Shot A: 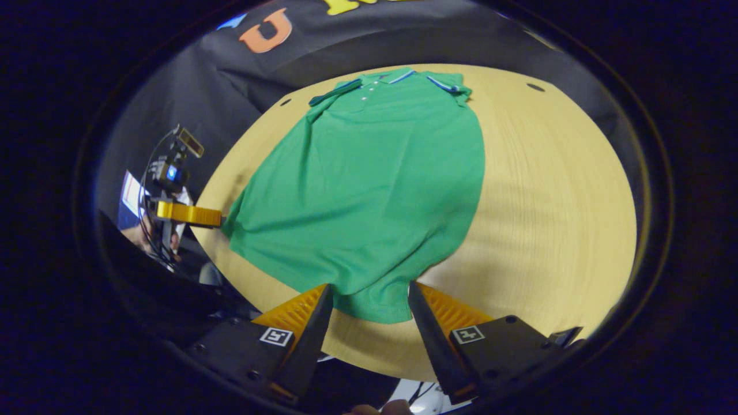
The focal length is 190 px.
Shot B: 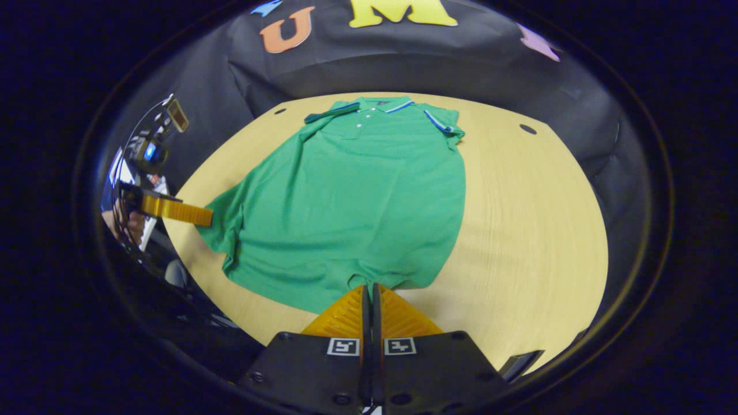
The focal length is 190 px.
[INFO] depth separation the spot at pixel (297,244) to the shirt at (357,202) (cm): 3.0
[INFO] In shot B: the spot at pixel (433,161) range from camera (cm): 25.0
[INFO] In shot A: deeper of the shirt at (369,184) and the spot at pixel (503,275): shirt at (369,184)
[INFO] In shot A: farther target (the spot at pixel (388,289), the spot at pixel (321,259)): spot at pixel (321,259)
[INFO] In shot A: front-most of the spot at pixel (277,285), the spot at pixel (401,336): spot at pixel (401,336)
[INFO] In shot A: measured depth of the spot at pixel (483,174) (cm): 15.2
